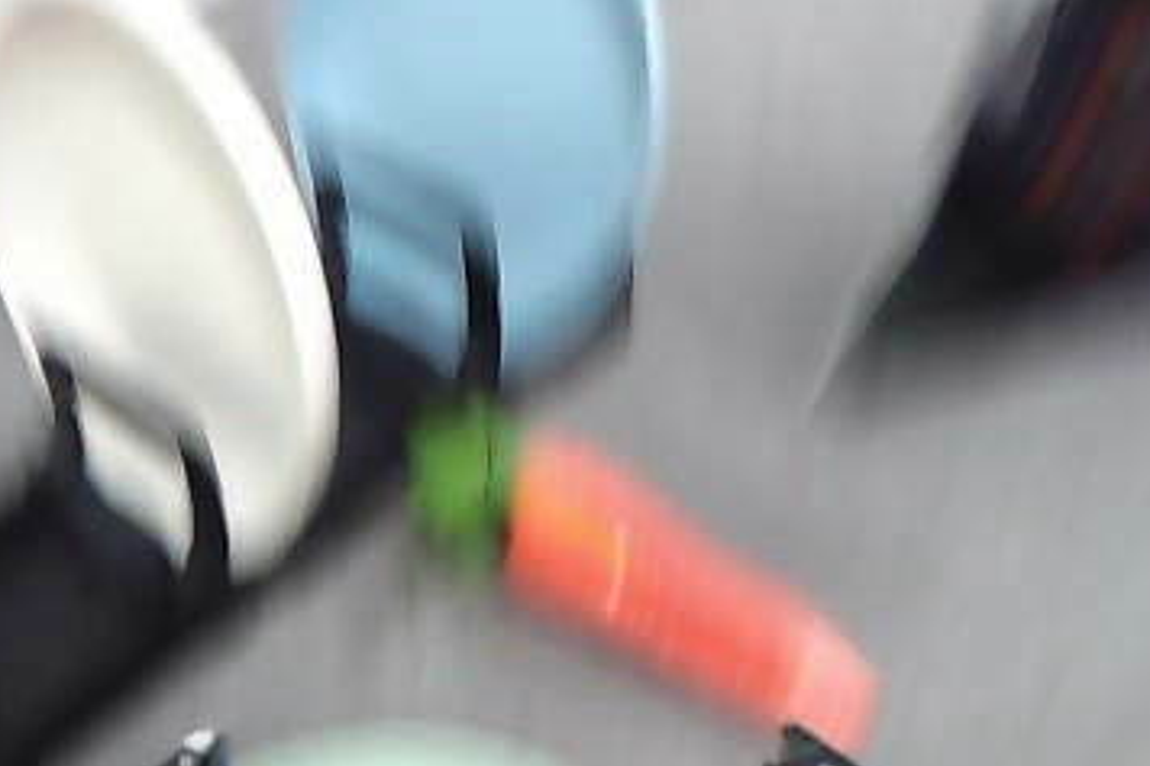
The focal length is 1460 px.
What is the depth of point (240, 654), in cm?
52.5
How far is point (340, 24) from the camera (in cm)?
61.4
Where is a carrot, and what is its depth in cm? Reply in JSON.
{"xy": [547, 512], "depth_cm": 48.8}
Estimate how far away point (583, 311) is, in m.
0.60
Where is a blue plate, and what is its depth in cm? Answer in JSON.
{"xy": [473, 14], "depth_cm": 59.6}
